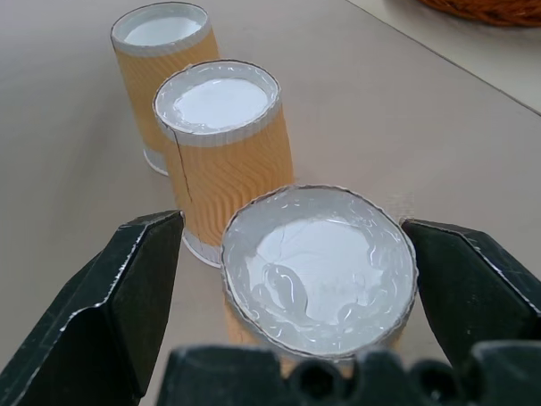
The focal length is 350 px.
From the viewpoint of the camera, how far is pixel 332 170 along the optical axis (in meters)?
0.235

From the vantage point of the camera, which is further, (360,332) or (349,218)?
(349,218)

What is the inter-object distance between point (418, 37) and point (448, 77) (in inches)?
2.73

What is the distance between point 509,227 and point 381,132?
103 millimetres

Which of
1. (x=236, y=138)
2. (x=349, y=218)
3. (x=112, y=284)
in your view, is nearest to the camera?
(x=112, y=284)

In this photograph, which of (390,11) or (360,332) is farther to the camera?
(390,11)

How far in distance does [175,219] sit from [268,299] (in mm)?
33

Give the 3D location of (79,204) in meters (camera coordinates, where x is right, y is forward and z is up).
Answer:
(-0.123, 0.224, -0.001)

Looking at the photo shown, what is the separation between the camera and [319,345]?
3.13 inches

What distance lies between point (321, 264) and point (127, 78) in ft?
0.525

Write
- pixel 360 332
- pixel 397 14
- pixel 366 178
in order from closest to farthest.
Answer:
pixel 360 332 → pixel 366 178 → pixel 397 14

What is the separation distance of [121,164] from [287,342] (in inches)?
8.04

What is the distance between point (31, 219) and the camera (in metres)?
0.217

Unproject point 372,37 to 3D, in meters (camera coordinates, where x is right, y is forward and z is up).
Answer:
(0.101, 0.347, 0.164)

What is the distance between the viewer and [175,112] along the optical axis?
0.149 m

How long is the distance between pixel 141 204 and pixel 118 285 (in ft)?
0.558

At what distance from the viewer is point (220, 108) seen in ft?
0.491

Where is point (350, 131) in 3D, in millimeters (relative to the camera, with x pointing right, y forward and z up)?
(59, 259, 52)

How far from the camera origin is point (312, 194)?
11.1 centimetres

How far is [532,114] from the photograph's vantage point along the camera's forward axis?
0.263m

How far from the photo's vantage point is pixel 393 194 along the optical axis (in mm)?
219

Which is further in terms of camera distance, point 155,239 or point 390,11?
point 390,11

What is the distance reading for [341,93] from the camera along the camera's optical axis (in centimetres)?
29.0
